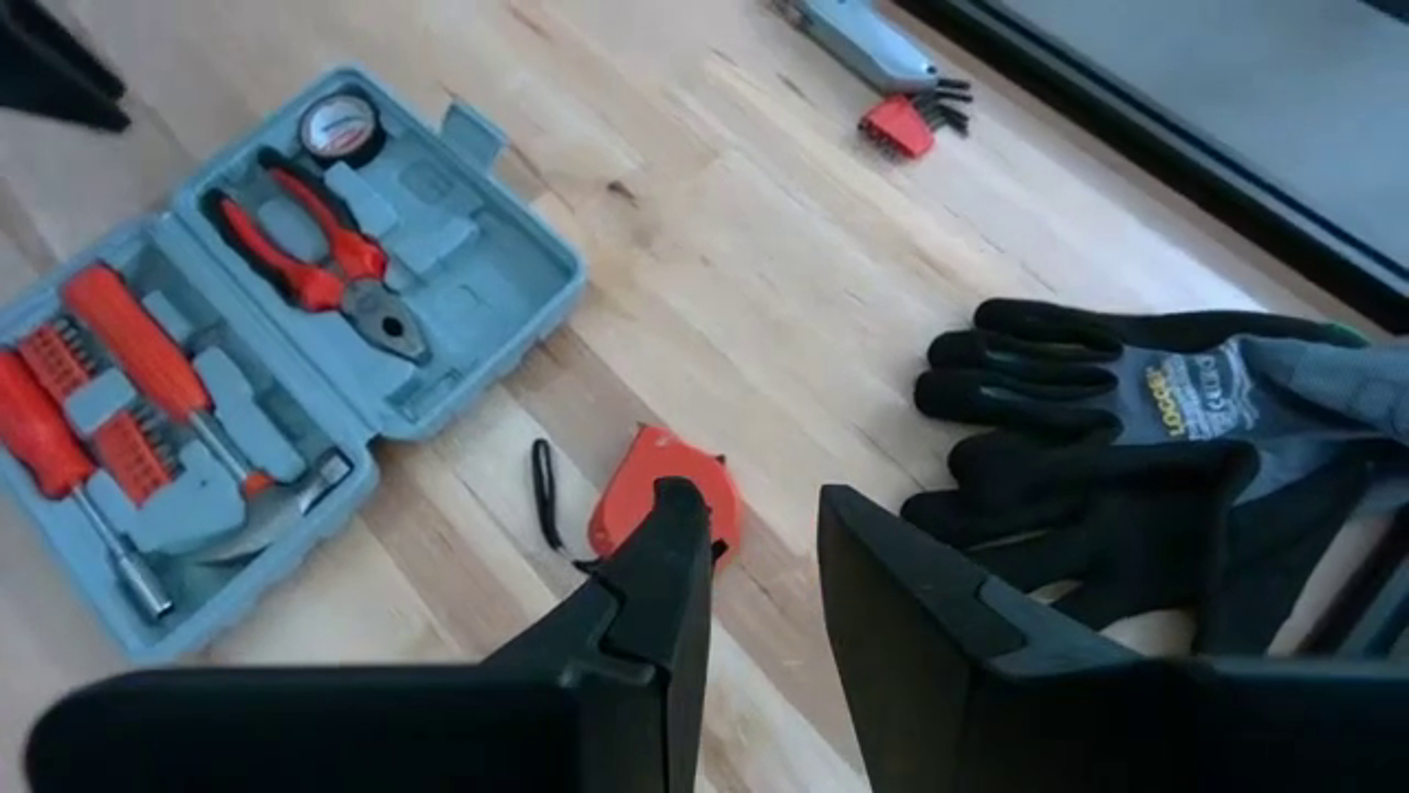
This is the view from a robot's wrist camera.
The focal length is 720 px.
Measured across, the red tool handle at (100, 300) comes to 23 millimetres.
Measured from the camera, the red tool handle at (100, 300) is 319 millimetres away.
Judging by eye, the pliers at (348, 294) are 338 millimetres from the camera.
The range from the camera to the red screwdriver at (36, 437) is 309 millimetres.
